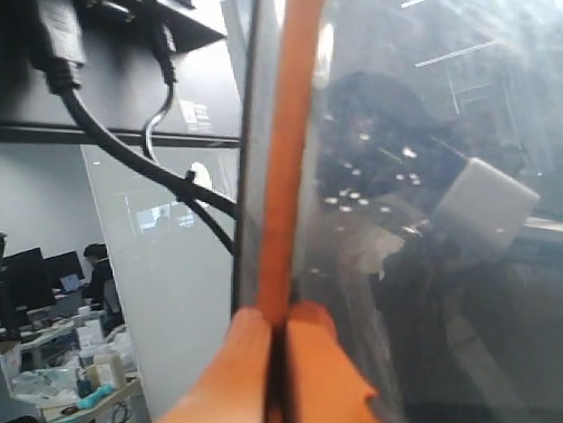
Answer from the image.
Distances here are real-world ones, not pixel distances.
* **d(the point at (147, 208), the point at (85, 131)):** 1.45m
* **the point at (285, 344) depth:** 0.10m
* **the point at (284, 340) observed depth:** 0.10m
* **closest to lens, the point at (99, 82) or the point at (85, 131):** the point at (85, 131)
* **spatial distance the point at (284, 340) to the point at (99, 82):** 0.15m
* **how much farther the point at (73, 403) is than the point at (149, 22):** 1.39m
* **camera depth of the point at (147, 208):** 1.59m
